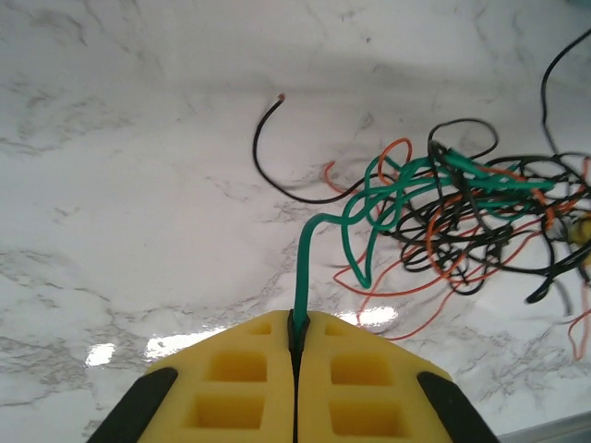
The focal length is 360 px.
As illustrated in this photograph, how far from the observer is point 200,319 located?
232 millimetres

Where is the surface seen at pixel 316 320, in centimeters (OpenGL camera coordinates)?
(0.5, -2.3, -8.4)

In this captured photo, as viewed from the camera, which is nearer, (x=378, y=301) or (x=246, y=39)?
(x=246, y=39)

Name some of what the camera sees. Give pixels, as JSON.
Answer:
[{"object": "green cable", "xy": [305, 268]}]

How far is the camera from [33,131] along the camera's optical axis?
193 mm

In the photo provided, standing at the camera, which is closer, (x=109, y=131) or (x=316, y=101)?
(x=109, y=131)

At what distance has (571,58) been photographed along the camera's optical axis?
29.8 centimetres

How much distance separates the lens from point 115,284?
8.43 inches

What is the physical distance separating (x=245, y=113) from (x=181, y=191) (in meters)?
0.063

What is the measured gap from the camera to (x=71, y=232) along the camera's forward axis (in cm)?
20.4

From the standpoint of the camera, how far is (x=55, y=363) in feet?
0.687

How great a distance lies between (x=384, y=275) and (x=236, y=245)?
0.114 m

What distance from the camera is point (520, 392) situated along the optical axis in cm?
32.8

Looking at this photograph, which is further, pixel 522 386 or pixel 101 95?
pixel 522 386

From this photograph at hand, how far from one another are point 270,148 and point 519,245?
23.1 centimetres

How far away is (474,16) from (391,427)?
0.992 ft

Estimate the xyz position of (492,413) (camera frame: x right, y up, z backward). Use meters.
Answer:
(0.179, -0.174, -0.320)

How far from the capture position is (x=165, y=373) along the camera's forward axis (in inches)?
2.50
